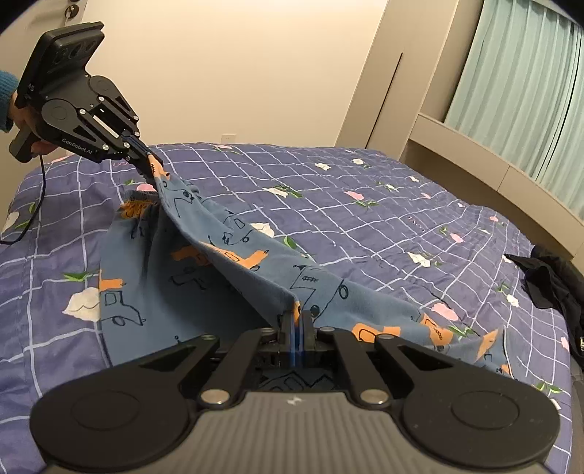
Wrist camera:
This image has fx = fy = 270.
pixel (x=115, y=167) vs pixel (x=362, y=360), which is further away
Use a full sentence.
Of pixel (x=115, y=167) and pixel (x=362, y=360), the one sitting further away is pixel (x=115, y=167).
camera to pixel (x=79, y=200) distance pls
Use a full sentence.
The distance from the camera to pixel (x=79, y=200) is 29.1 centimeters.
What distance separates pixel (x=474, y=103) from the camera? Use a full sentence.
In this image, the depth of pixel (x=474, y=103) is roughly 151.4 centimeters.
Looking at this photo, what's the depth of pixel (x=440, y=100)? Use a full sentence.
The depth at pixel (x=440, y=100) is 158.3 centimeters.
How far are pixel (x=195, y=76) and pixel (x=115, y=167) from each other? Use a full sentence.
Pixel (x=115, y=167) lies at a distance from pixel (x=195, y=76) of about 99.7 centimeters.
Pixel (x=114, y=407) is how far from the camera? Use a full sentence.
The distance between the camera and pixel (x=114, y=407) comes out to 4.4 centimeters.
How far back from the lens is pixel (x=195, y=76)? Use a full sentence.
Pixel (x=195, y=76) is at a depth of 106.7 centimeters.
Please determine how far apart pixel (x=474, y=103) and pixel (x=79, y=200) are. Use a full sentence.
The distance from pixel (x=474, y=103) to pixel (x=79, y=200) is 236.1 centimeters.
